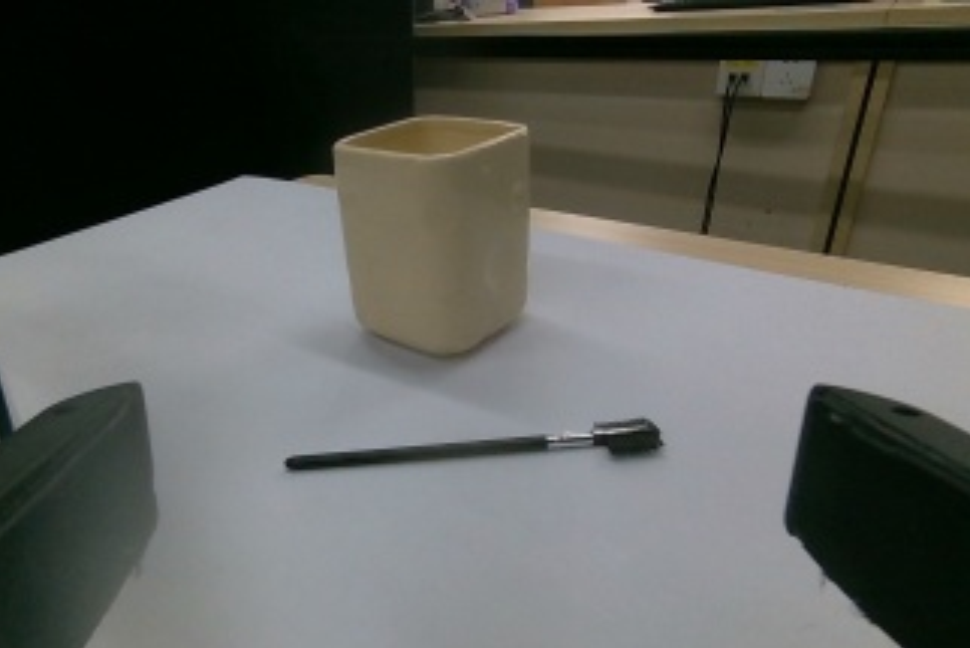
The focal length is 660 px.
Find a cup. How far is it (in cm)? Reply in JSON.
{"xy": [435, 230], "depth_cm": 31.1}
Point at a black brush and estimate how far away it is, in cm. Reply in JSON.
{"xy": [480, 444], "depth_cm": 28.3}
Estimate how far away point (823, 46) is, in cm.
92.0
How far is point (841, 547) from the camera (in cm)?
7.4
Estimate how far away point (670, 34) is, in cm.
103.1
